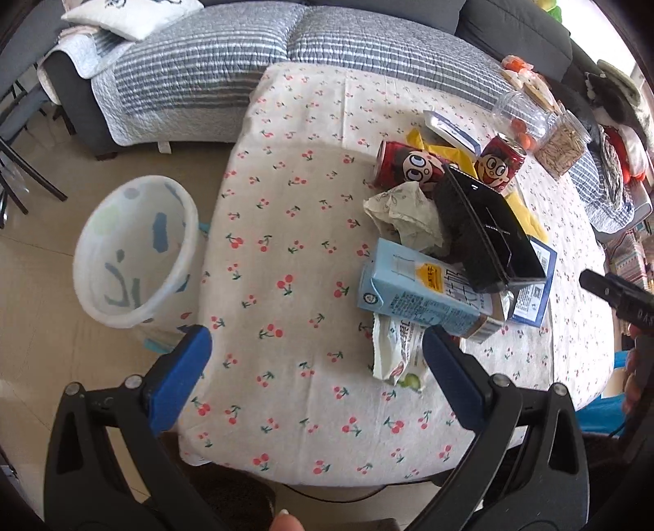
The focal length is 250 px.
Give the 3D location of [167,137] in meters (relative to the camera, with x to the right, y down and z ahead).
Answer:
(-0.415, -0.333, 0.556)

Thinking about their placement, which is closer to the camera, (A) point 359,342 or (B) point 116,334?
(A) point 359,342

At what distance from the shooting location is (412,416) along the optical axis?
6.60 inches

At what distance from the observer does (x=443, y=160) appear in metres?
0.22

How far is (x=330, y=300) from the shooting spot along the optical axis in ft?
0.67

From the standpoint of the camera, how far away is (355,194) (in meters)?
0.25

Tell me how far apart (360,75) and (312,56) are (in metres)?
0.11

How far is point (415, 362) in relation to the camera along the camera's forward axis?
18.1cm

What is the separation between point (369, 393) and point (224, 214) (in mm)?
210

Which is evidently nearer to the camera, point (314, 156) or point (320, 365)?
point (320, 365)

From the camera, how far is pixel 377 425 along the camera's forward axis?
0.16m

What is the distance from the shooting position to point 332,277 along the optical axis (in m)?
0.21

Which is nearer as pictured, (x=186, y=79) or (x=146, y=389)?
(x=146, y=389)

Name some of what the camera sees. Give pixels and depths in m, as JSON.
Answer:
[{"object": "cherry-print tablecloth", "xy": [285, 244], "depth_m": 0.222}, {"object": "white bin", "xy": [135, 253], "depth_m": 0.329}, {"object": "black plastic tray", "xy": [486, 237], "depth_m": 0.146}, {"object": "light blue milk carton", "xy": [421, 294], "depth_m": 0.159}, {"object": "snack wrapper", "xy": [396, 355], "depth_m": 0.166}, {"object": "crumpled paper", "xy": [404, 216], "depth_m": 0.201}]

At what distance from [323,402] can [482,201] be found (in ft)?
0.80

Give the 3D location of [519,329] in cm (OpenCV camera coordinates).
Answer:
(23.0, 8.2, 20.7)

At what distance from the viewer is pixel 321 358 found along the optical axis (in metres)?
0.18
